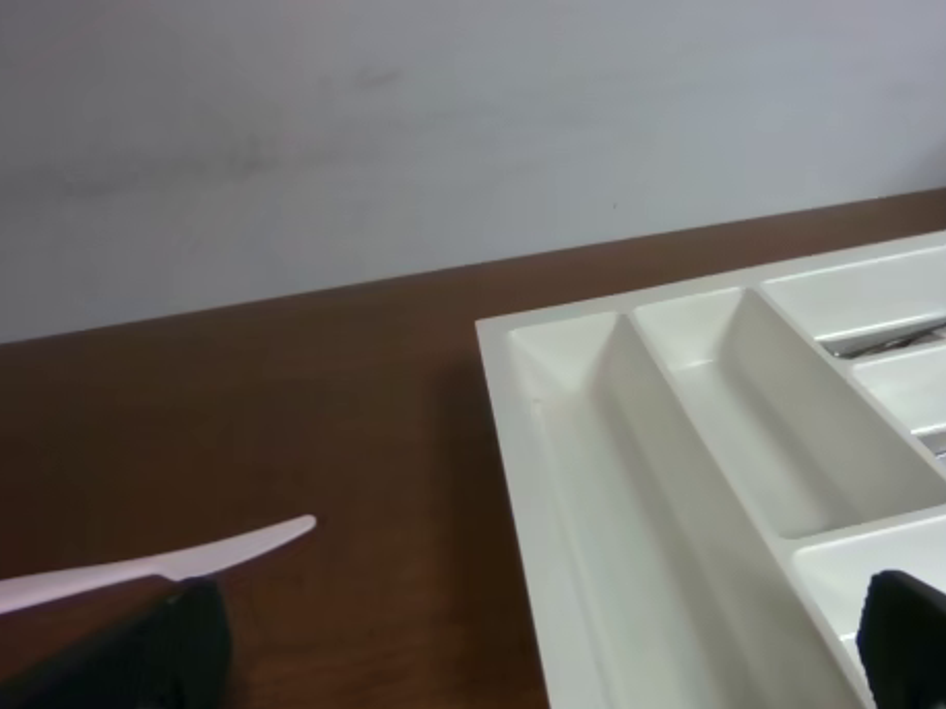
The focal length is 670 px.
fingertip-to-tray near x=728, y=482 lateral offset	7.4 cm to the right
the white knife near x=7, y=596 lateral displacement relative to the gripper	27.6 cm to the left
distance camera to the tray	27.7 cm
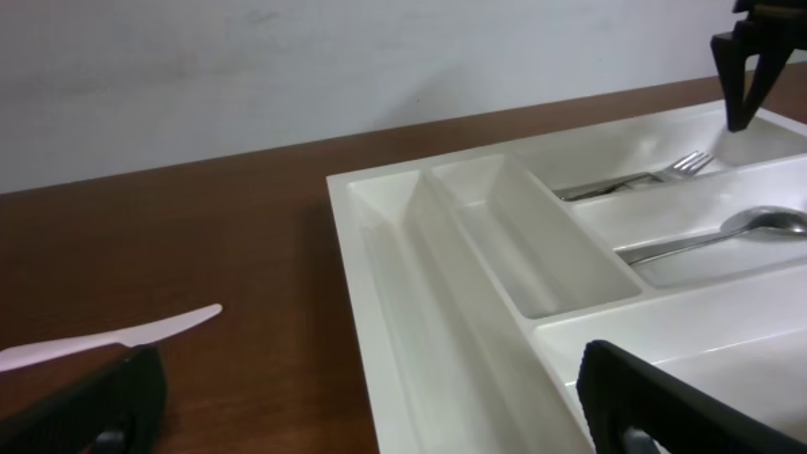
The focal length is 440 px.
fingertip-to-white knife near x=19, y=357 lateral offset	27.6 cm to the left
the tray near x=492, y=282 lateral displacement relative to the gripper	7.4 cm to the right
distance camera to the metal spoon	34.6 cm
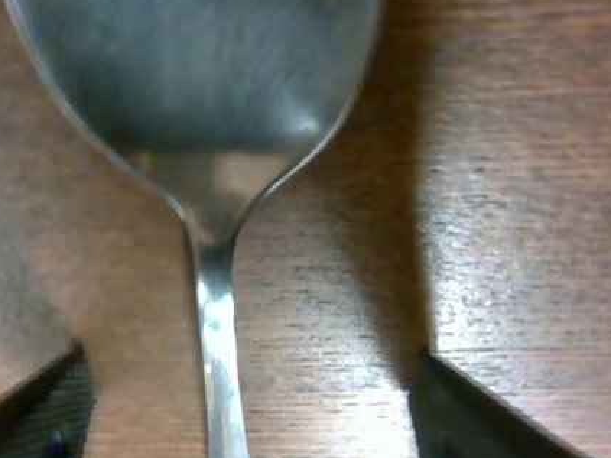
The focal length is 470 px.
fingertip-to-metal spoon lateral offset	0.6 cm to the left
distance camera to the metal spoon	5.9 cm
